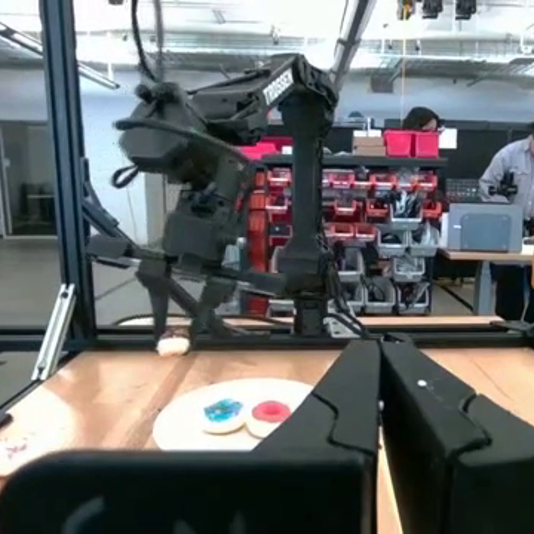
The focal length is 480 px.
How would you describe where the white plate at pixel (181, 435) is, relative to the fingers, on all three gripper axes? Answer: left by 16.3 centimetres, then down by 27.9 centimetres, then forward by 30.4 centimetres
